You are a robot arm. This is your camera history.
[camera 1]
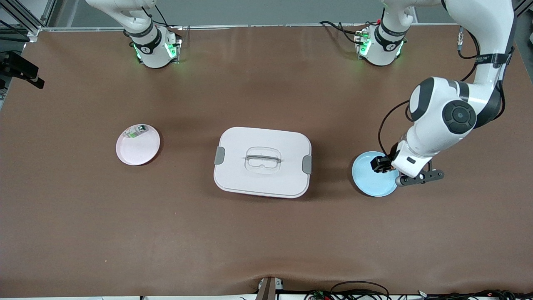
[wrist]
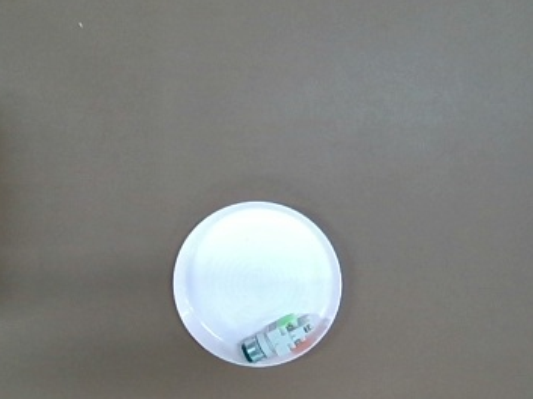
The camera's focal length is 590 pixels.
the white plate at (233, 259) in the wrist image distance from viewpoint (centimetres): 65.0
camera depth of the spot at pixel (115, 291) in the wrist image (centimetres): 66.0
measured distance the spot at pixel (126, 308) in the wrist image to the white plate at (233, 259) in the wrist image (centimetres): 13.5
